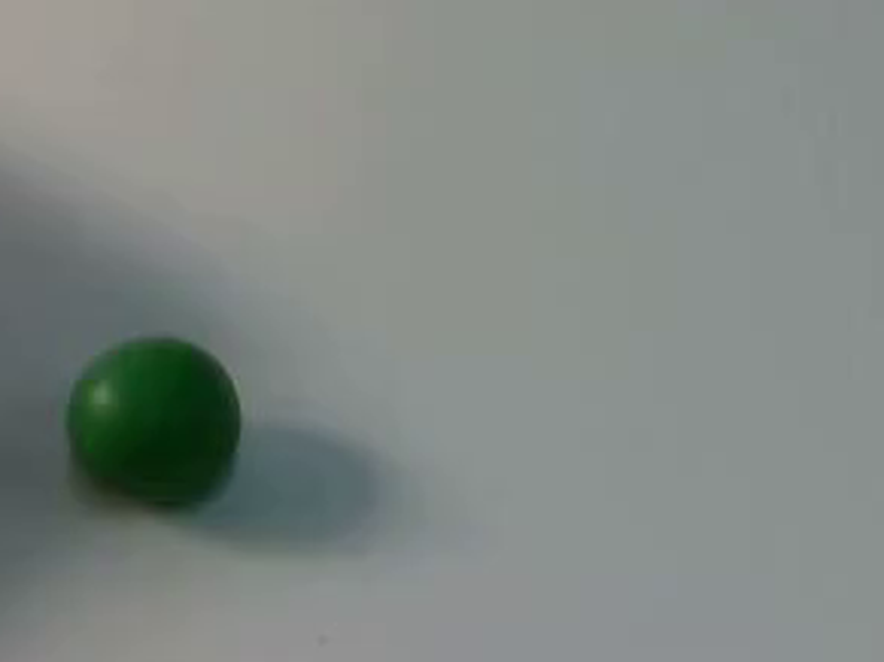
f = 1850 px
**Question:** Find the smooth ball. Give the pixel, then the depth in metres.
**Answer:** (156, 417), 0.477 metres

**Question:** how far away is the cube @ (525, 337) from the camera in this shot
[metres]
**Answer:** cube not found

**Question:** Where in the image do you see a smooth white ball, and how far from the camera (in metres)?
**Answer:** smooth white ball not found

